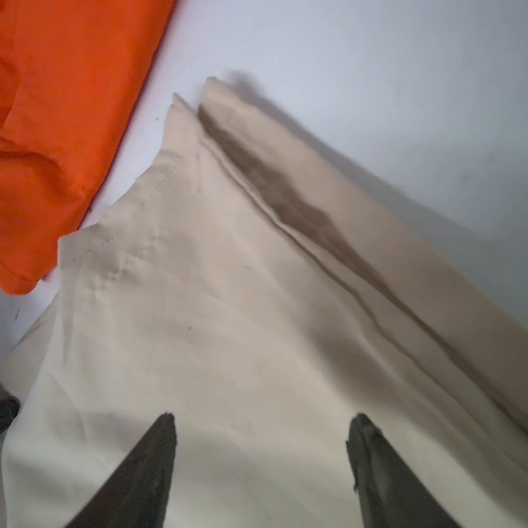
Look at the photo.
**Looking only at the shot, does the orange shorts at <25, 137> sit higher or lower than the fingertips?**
higher

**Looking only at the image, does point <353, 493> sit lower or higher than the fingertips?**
lower

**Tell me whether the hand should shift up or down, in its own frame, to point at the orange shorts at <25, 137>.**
up

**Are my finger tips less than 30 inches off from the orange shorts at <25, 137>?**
yes

